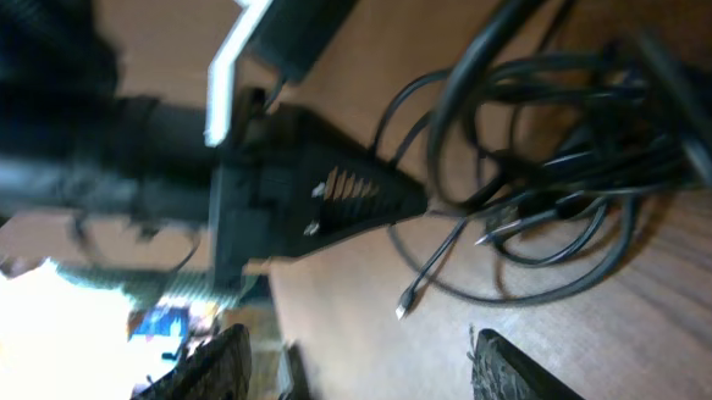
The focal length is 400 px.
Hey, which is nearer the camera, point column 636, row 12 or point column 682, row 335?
point column 682, row 335

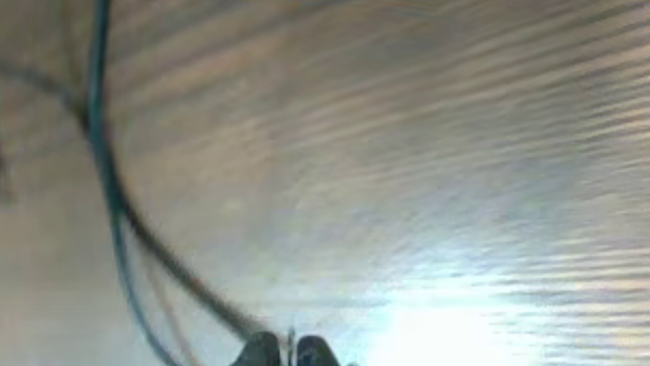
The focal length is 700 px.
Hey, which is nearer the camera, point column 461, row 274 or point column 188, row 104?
point column 461, row 274

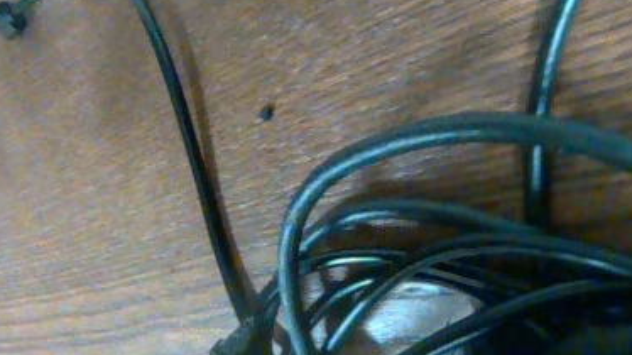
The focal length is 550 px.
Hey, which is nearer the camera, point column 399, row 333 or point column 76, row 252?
point column 399, row 333

